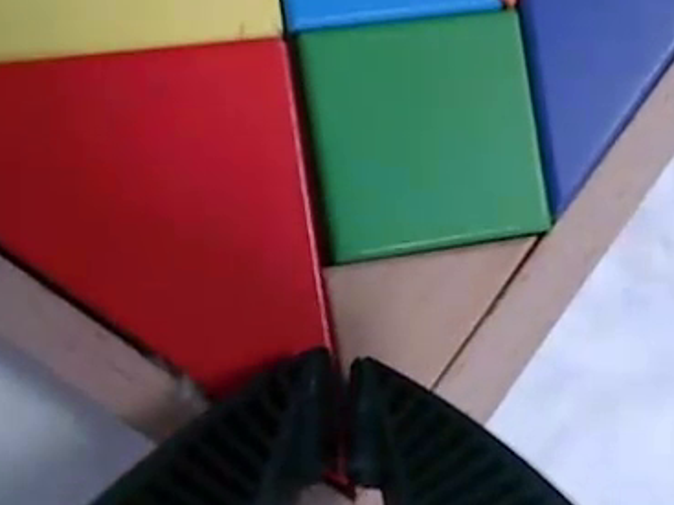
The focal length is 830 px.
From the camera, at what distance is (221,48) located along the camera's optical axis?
0.418 feet

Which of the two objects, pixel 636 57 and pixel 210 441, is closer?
pixel 210 441

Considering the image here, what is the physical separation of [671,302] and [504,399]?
0.037m

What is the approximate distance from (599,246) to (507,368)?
0.025 meters

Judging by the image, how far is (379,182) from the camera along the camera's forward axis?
0.128 metres

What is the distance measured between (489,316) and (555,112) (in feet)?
0.113

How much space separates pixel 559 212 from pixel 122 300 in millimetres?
69

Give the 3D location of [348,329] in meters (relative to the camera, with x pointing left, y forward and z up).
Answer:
(-0.002, 0.128, -0.012)

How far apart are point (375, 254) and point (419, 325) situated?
1.3 centimetres

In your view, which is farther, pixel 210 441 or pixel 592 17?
pixel 592 17

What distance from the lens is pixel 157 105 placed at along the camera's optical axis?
126 millimetres

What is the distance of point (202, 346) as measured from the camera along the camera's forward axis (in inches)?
4.89

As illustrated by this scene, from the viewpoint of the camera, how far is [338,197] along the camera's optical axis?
12.7 cm

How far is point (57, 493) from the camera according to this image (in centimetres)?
12.9

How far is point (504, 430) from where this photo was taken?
0.135 m

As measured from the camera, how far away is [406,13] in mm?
130

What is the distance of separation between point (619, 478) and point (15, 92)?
0.369 feet

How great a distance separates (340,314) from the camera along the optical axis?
0.128 m

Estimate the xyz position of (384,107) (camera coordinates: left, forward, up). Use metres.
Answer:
(-0.007, 0.129, 0.022)

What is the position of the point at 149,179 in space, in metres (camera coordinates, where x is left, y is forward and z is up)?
(0.027, 0.125, 0.011)

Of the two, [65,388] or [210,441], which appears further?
[65,388]
